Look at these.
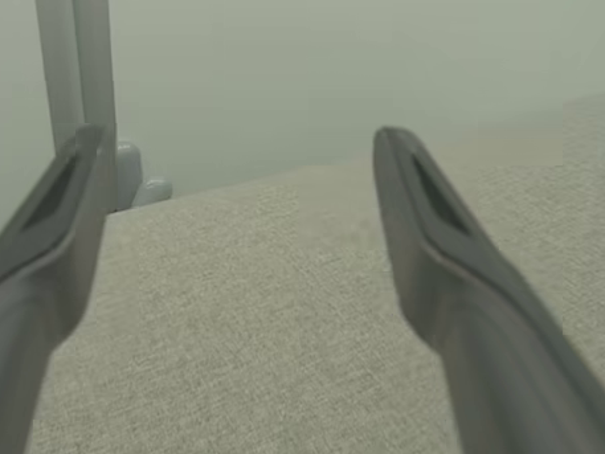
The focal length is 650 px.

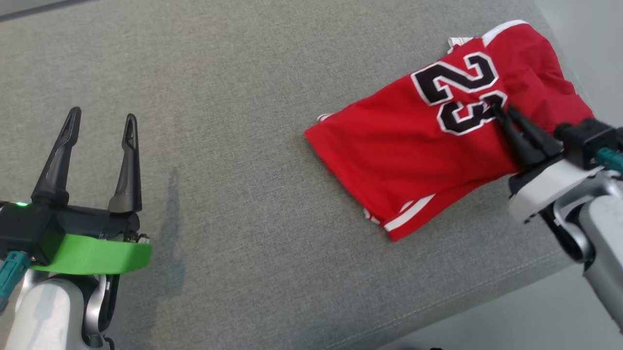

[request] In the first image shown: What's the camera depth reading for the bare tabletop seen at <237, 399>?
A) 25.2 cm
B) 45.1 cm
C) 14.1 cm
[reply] A)
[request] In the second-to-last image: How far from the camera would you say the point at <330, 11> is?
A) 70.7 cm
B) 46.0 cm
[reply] A)
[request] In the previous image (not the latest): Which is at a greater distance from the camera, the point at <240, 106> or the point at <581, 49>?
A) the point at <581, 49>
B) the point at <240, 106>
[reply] A)
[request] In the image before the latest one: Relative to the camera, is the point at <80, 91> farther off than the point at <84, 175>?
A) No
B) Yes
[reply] B)
